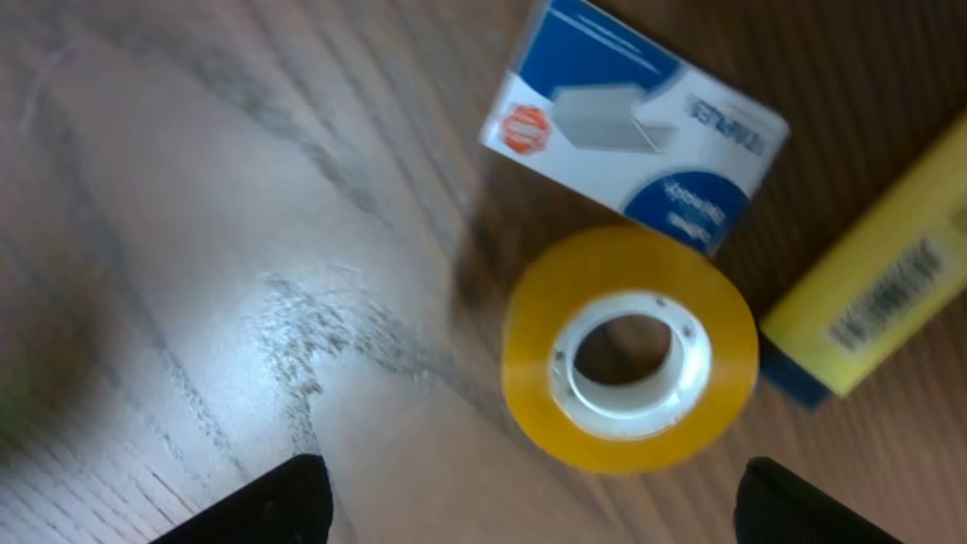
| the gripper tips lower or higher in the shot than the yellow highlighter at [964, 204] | Lower. |
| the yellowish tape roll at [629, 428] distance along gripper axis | 1 inch. |
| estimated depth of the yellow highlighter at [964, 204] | 4 inches. |
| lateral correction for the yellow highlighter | Right. |
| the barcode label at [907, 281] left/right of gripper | Right. |
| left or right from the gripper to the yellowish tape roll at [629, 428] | Right. |
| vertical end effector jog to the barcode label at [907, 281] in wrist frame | Up: 1 inch. |
